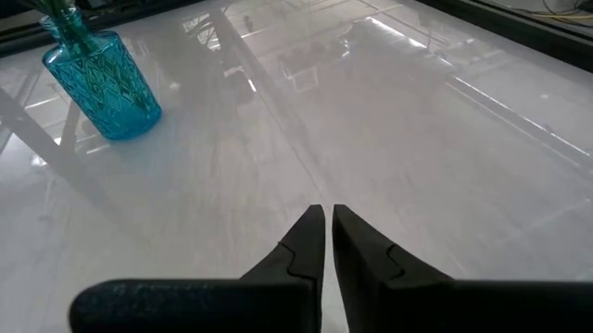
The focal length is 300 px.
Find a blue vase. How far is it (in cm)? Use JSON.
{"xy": [89, 63], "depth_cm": 25.0}
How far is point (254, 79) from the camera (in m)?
0.344
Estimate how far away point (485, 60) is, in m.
0.295
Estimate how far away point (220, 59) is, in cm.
39.2
